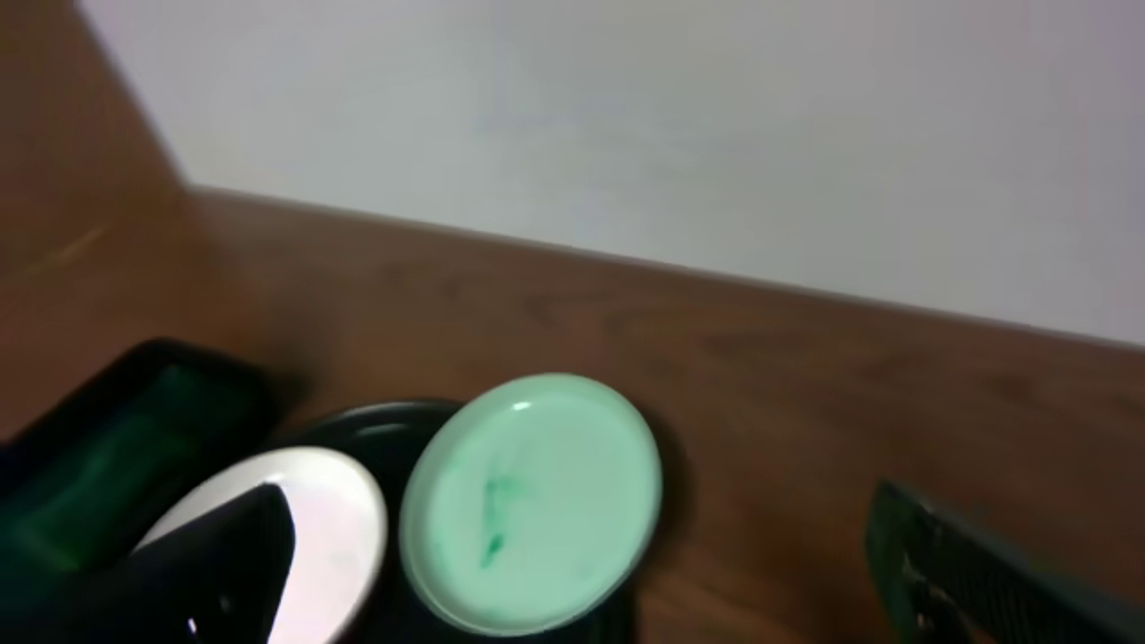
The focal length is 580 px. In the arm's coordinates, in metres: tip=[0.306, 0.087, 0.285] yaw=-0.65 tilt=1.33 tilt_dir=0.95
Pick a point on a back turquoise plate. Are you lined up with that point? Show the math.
Back turquoise plate: pixel (530, 508)
Where the gripper would land, going straight down: below the image
Gap right in the image ≈ -0.063 m
Gap up in the image ≈ 0.187 m
Image right, in the arm's axes = (cos(yaw), sin(yaw)) = (cos(-0.65), sin(-0.65)) = (0.796, -0.605)
Image up, in the arm's axes = (-sin(yaw), cos(yaw)) = (0.605, 0.796)
Move = gap right * image right + gap up * image up = -0.063 * (0.796, -0.605) + 0.187 * (0.605, 0.796) = (0.063, 0.187) m
Goal = tip + move = (0.306, 0.087) + (0.063, 0.187) = (0.369, 0.274) m
Length of the move = sqrt(0.063^2 + 0.187^2) = 0.197 m
Lined up (within 0.02 m)? 0.197 >= 0.02, so no
